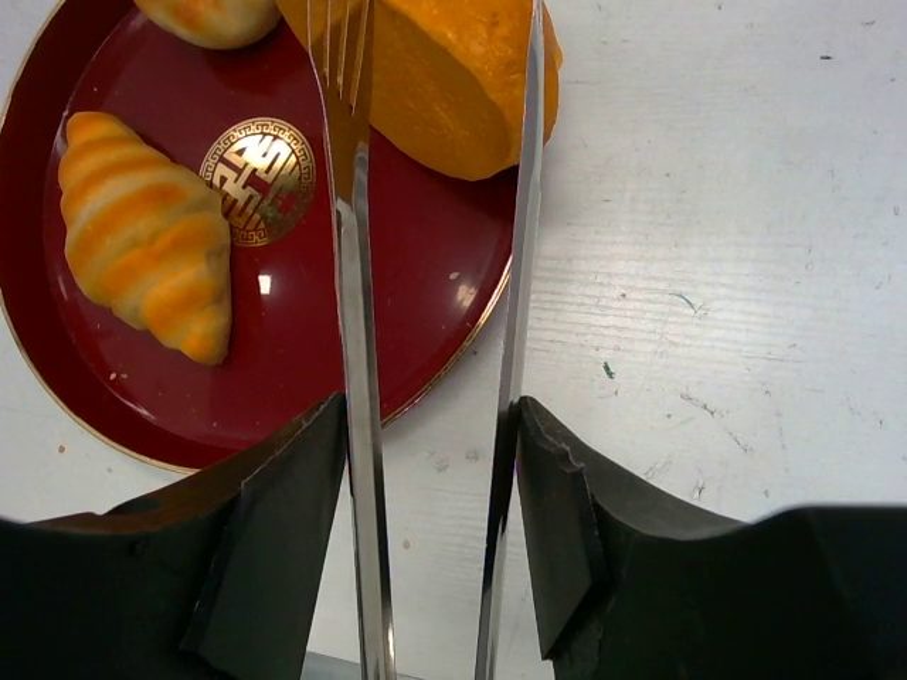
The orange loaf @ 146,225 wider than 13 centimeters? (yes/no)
no

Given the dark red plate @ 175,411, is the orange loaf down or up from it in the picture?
up

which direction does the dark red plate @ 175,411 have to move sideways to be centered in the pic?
right

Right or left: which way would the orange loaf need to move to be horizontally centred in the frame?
right

